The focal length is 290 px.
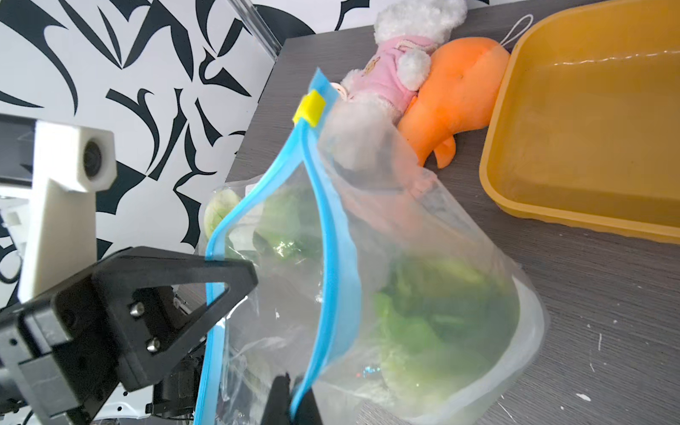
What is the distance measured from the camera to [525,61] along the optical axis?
0.42m

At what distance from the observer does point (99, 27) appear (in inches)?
19.46

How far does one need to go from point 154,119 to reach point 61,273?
0.59m

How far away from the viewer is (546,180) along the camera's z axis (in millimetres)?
408

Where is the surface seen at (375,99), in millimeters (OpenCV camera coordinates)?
(49, -158, 454)

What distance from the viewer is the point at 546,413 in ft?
1.10

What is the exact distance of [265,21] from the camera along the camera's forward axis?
0.76m

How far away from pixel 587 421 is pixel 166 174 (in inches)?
31.67

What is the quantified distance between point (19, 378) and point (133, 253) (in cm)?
6.7

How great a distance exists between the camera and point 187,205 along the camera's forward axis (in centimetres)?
71.2

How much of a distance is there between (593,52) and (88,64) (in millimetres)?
797

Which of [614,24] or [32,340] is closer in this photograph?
[32,340]

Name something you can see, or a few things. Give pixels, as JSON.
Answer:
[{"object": "loose cabbage", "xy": [217, 211]}]

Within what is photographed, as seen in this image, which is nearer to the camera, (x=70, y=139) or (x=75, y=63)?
(x=70, y=139)

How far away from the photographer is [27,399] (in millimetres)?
100

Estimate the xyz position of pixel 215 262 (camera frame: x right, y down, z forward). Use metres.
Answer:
(-0.071, 0.026, 0.152)

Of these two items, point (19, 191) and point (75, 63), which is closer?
point (19, 191)

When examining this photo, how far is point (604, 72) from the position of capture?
1.381 feet
